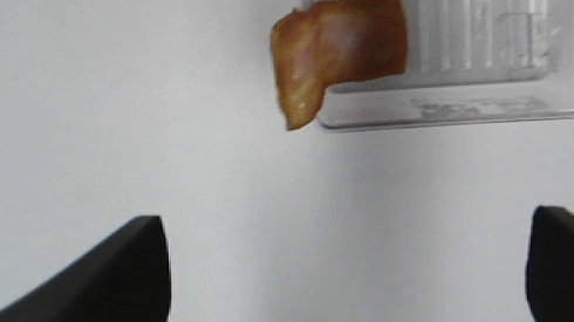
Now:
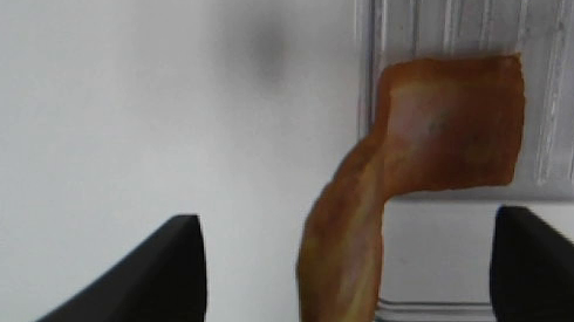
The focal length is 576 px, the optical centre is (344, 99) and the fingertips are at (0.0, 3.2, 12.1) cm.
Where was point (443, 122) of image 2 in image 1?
[359, 38]
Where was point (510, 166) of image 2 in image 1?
[403, 61]
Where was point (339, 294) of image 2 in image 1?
[293, 74]
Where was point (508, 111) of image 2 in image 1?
[397, 27]
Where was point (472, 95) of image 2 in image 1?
[374, 19]
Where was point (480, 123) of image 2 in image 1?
[381, 36]
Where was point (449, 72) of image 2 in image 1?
[357, 5]
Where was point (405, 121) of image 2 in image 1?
[336, 36]
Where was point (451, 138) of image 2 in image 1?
[365, 48]
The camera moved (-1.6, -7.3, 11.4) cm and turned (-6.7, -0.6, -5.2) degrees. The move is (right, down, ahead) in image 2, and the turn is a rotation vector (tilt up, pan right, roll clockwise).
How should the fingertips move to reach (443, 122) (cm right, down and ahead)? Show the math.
In image 1: (359, 38)
Lens distortion: small
With the camera's turn undone = (359, 38) rotated by (6.7, 0.6, 5.2) degrees = (374, -29)
Disparity in y = -29 - 122 = -151 px
Pixels from centre = -29 - 99 = -128 px
Depth = (focal length * move down - pixels from centre * move ahead) / disparity = (576 * (-7.3) - (-128) * 11.4) / (-151) = (-4204.8 - (-1459.2)) / (-151) = -2745.6 / (-151) = 18.2 cm
Right of the camera = (x - centre x) * depth / focal length = (443 - 344) * 18.2 / 576 = 3.1 cm
Down from the camera = (y - centre y) * depth / focal length = (122 - 99) * 18.2 / 576 = 0.7 cm
Offset = (right, down, depth) - fingertips = (3.1, 0.7, 18.2) - (0.0, 3.2, 12.1) = (3.1, -2.5, 6.1) cm
Is that point where the fingertips would close? no
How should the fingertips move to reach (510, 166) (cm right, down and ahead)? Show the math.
In image 1: (403, 61)
Lens distortion: small
With the camera's turn undone = (403, 61) rotated by (6.7, 0.6, 5.2) degrees = (416, -2)
Disparity in y = -2 - 166 = -168 px
Pixels from centre = -2 - 99 = -101 px
Depth = (focal length * move down - pixels from centre * move ahead) / disparity = (576 * (-7.3) - (-101) * 11.4) / (-168) = (-4204.8 - (-1151.4)) / (-168) = -3053.4 / (-168) = 18.2 cm
Right of the camera = (x - centre x) * depth / focal length = (510 - 344) * 18.2 / 576 = 5.2 cm
Down from the camera = (y - centre y) * depth / focal length = (166 - 99) * 18.2 / 576 = 2.1 cm
Offset = (right, down, depth) - fingertips = (5.2, 2.1, 18.2) - (0.0, 3.2, 12.1) = (5.2, -1.1, 6.1) cm
Is that point where the fingertips would close? no
